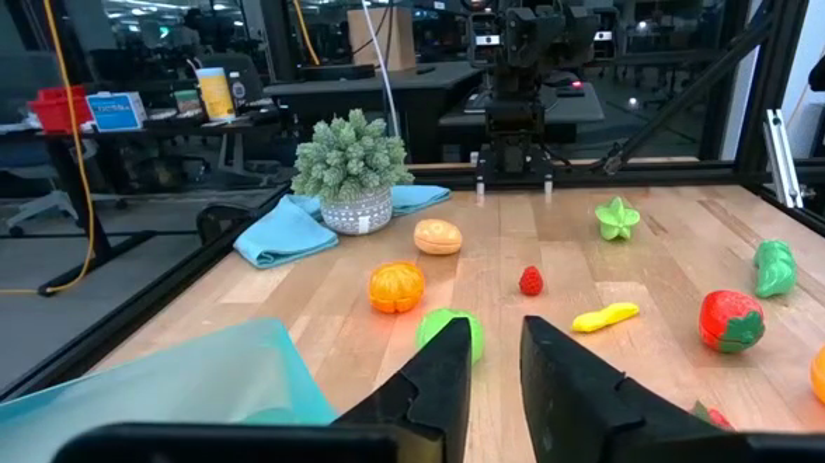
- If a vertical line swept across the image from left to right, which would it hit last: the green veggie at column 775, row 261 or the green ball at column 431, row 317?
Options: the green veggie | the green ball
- the green veggie
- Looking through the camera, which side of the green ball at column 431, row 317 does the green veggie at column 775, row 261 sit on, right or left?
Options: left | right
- right
